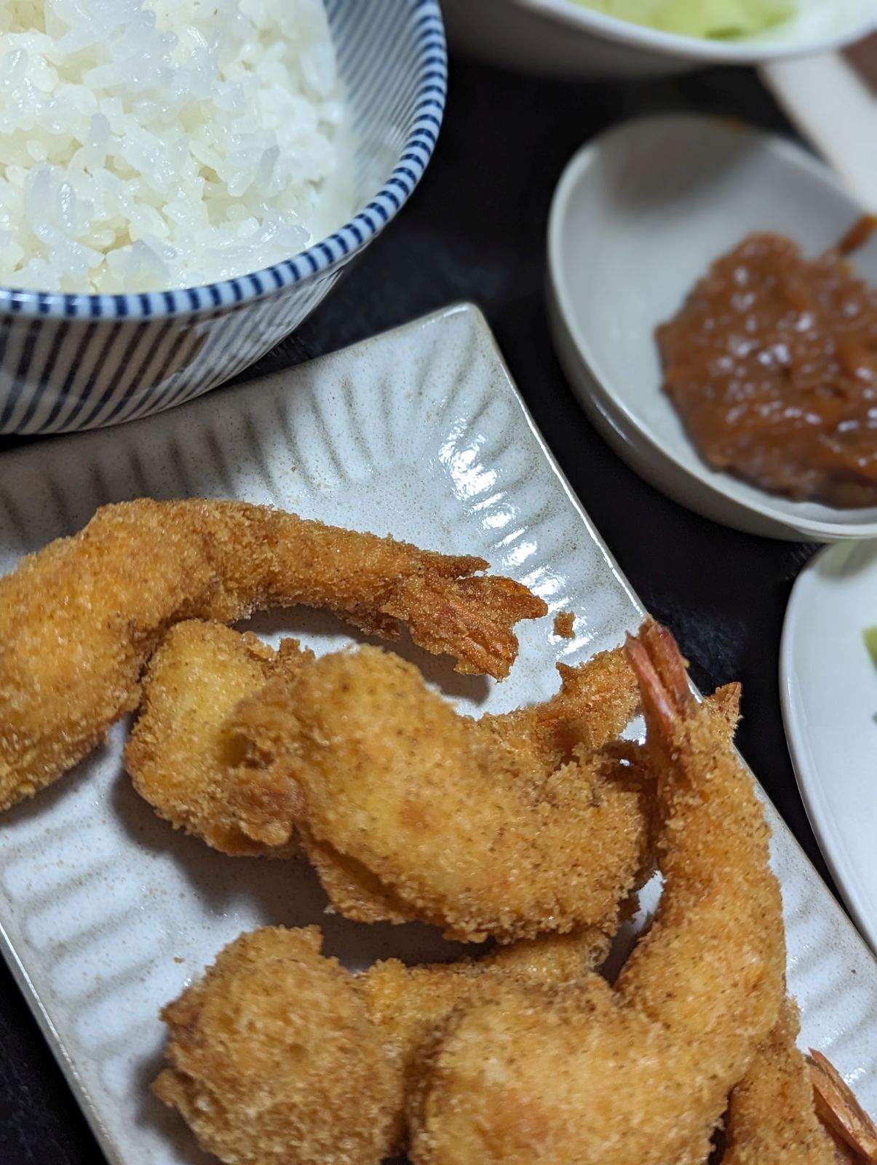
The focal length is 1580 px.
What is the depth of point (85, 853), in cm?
29.7
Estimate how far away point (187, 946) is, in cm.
29.7
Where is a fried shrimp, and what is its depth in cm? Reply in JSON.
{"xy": [268, 796], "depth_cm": 28.3}
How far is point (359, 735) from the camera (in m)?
0.283
